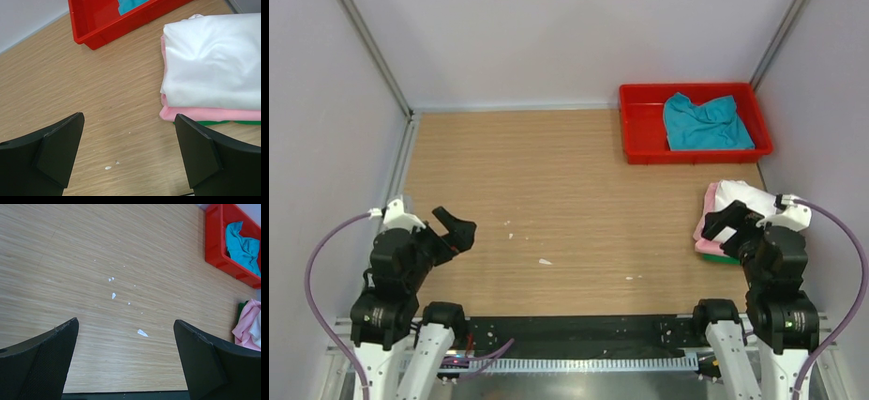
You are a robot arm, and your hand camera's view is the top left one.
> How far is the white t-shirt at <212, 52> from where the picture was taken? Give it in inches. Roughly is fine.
12 in
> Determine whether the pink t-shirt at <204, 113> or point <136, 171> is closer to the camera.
The pink t-shirt at <204, 113>
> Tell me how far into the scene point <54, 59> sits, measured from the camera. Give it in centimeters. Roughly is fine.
59 cm
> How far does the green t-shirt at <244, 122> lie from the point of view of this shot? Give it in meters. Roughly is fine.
0.29 m
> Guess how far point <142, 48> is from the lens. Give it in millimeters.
470 mm
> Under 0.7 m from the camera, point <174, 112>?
Yes
